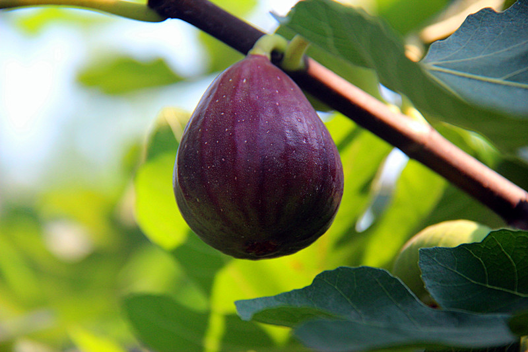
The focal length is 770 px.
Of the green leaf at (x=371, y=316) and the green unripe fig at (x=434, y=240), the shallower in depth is the green leaf.
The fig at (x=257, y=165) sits 0.211 metres from the camera.
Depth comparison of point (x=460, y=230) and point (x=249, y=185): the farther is point (x=460, y=230).
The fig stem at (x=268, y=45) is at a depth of 0.237 metres.
